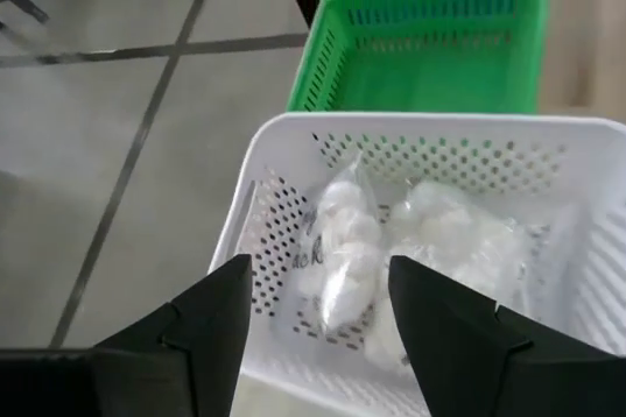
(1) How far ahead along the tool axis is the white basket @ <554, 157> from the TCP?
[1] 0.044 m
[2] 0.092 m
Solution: [2] 0.092 m
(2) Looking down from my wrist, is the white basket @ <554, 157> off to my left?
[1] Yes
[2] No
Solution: [2] No
